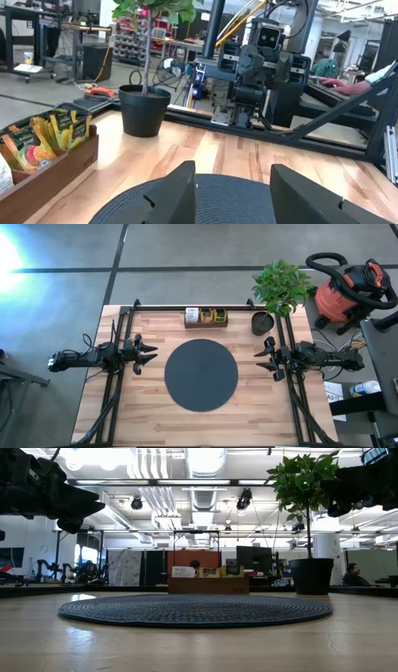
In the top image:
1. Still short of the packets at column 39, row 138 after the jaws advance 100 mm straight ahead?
Yes
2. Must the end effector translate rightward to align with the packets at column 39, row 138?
No
